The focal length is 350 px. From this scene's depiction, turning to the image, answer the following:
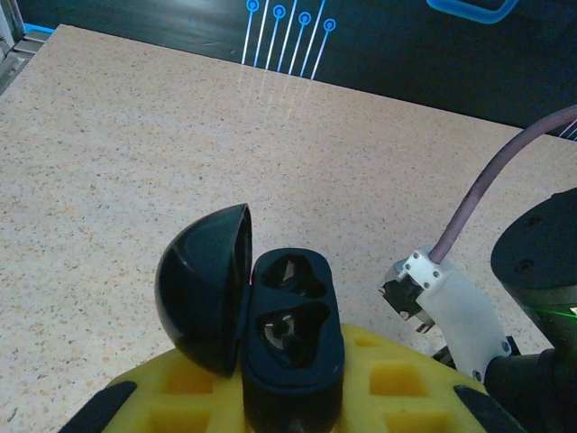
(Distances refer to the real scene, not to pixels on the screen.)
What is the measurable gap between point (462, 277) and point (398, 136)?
35.4cm

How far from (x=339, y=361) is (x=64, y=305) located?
10.89 inches

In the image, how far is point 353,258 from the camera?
1.198 feet

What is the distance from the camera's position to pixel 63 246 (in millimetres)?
295

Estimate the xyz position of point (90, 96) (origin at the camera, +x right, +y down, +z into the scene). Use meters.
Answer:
(-0.234, -0.141, 0.411)

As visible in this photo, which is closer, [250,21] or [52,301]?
[52,301]

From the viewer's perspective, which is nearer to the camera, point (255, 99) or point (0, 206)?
point (0, 206)

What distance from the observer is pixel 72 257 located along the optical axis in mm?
291

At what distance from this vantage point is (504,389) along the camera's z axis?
0.173 meters

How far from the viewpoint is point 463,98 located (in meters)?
0.598

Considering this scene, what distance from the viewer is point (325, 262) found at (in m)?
0.094

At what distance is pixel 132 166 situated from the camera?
36.4cm

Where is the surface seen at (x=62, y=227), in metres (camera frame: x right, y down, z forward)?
(-0.198, 0.010, 0.305)

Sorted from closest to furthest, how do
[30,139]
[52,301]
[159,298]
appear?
1. [159,298]
2. [52,301]
3. [30,139]

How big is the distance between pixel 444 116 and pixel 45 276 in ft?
1.969

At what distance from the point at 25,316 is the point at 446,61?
616mm

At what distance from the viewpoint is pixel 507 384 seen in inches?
6.80

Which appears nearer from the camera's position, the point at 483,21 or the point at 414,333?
the point at 414,333

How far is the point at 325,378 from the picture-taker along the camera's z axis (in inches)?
2.35

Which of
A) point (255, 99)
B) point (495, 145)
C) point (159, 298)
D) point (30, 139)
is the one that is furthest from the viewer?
point (495, 145)

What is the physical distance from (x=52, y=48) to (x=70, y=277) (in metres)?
0.338

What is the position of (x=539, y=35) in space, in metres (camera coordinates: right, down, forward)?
(0.376, -0.270, 0.520)

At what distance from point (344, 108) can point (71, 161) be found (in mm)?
371
